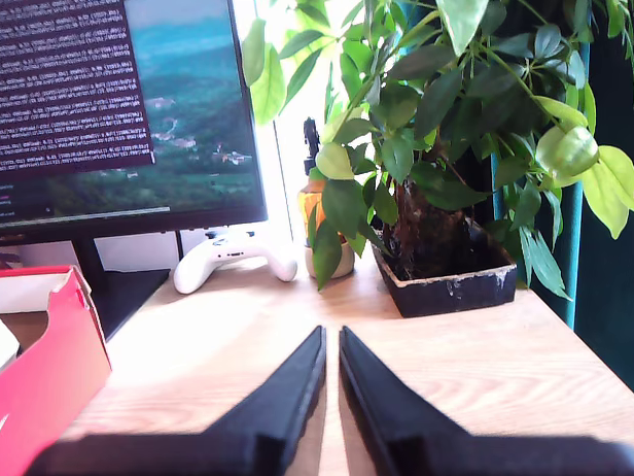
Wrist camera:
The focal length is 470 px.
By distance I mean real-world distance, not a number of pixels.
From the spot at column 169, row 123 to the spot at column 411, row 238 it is 281mm.
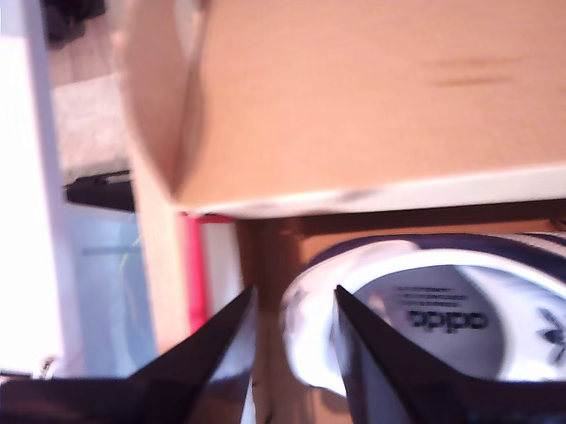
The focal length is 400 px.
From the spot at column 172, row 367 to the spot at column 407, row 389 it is 46mm.
